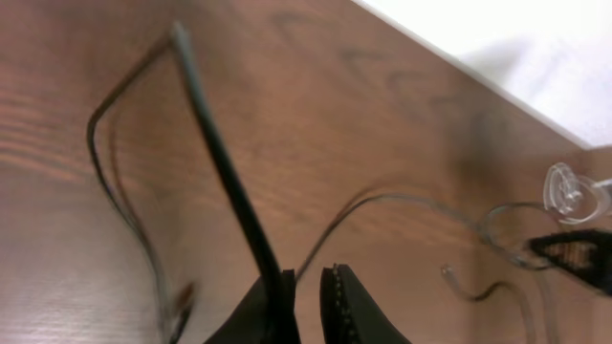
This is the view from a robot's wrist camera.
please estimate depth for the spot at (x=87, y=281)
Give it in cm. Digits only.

27.7

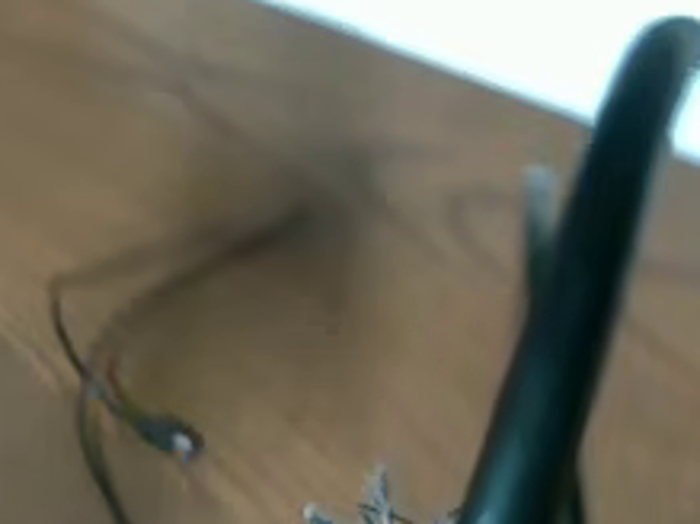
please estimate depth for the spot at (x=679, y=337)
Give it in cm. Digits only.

59.0

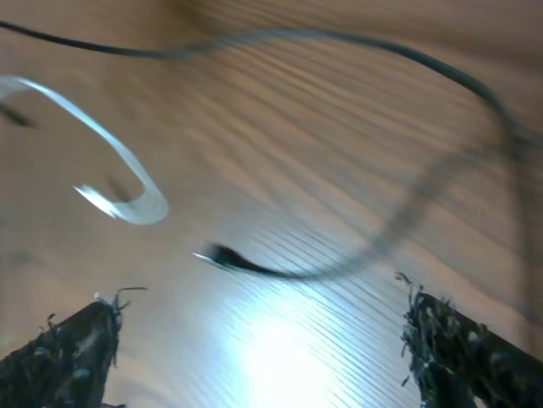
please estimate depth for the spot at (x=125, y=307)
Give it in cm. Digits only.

32.1

